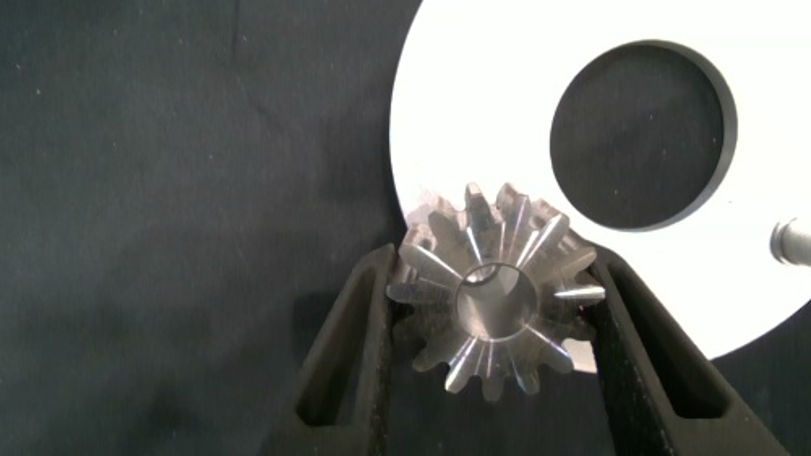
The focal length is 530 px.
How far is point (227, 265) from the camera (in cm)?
16.2
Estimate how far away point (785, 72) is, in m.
0.14
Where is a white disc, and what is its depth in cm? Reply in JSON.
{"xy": [800, 55], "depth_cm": 13.5}
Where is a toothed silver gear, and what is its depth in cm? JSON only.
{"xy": [497, 288], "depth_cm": 10.2}
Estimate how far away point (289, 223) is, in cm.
15.7
